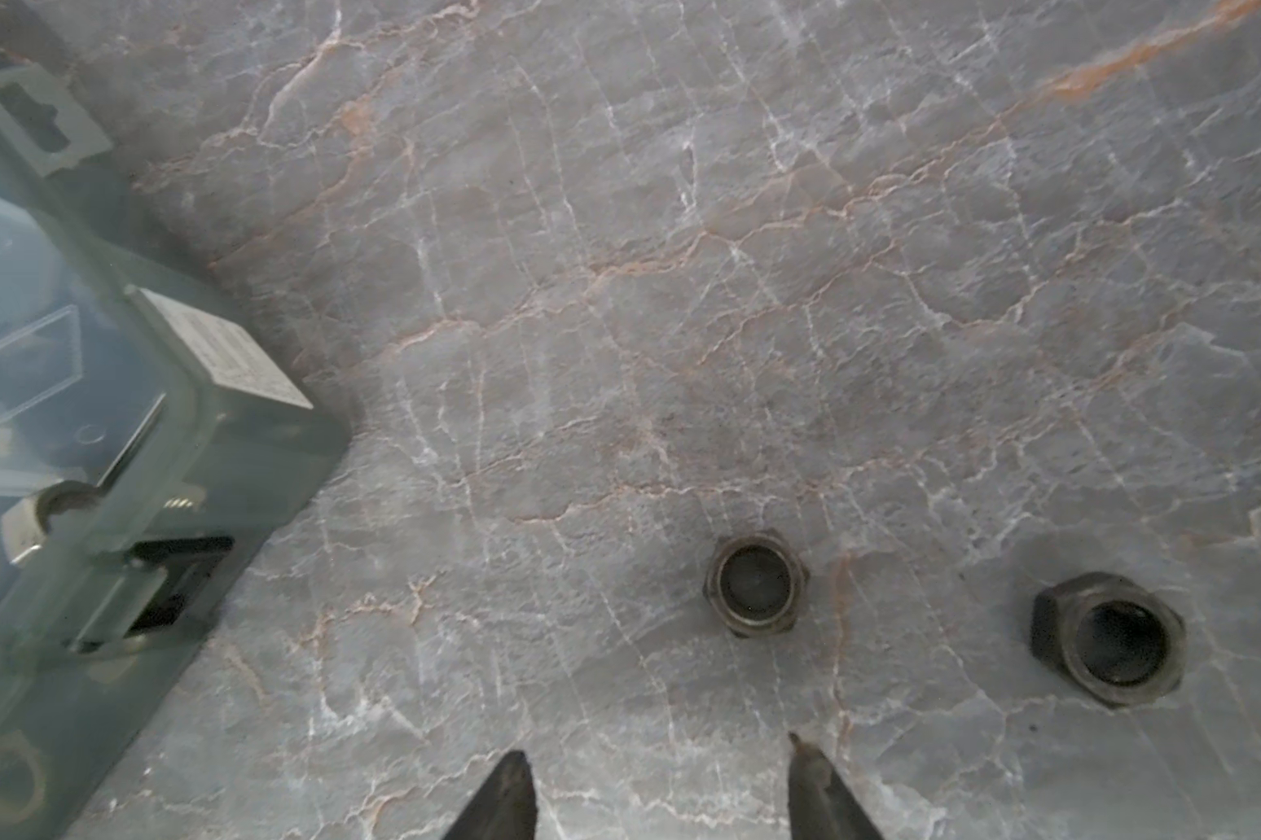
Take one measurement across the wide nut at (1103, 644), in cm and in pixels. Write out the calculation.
Actual size ≈ 2.0 cm
Opposite edges: (1077, 683), (1143, 589)
Apparent size = √((1143 − 1077)² + (683 − 589)²) = 115 px
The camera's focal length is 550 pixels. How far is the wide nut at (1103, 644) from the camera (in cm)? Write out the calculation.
Distance from the camera = focal length × actual size ÷ apparent size = 550 × 2.0 ÷ 115 = 9.6 cm
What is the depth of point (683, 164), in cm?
14.2
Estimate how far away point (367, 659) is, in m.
0.149
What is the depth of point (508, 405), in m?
0.147
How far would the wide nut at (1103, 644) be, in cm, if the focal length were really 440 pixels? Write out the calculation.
Distance from the camera = focal length × actual size ÷ apparent size = 440 × 2.0 ÷ 115 = 7.7 cm
